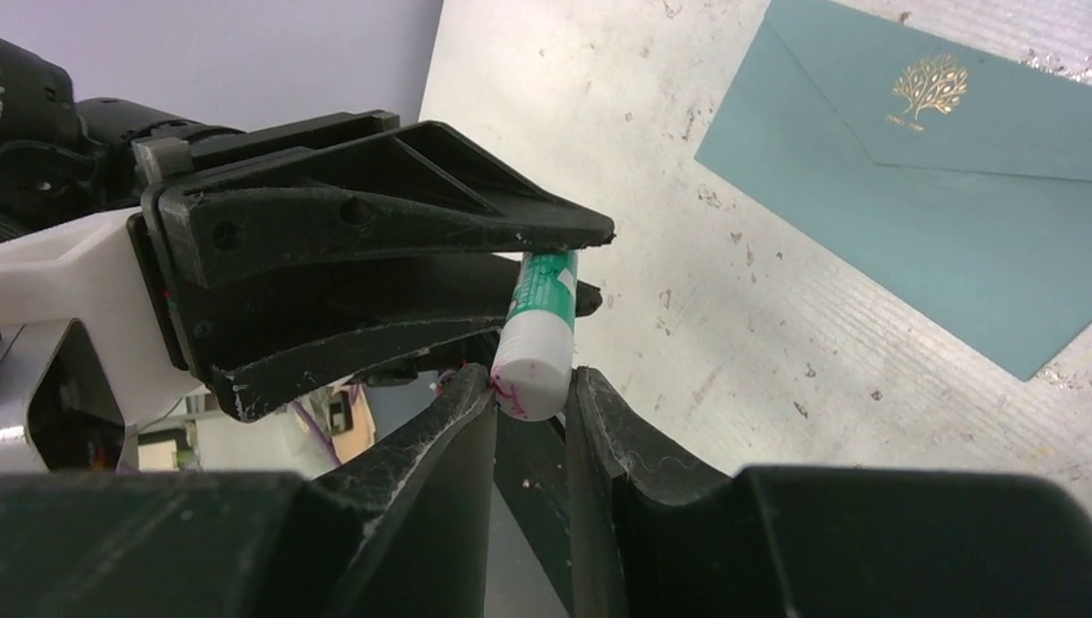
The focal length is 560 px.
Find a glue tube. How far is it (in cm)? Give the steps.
Pixel: (532, 363)
Endpoints: (502, 330), (574, 339)
Size in pixels = sqrt((574 - 502)^2 + (339 - 330)^2) = 73 px
Physical size: about 1.9 cm
Distance = focal length * physical size / size in pixels = 560 * 1.9 / 73 = 14.6 cm
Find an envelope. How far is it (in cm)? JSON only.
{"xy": [904, 142], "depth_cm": 27.6}
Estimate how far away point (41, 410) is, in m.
0.12
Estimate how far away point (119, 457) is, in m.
0.15
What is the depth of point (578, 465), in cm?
11.7
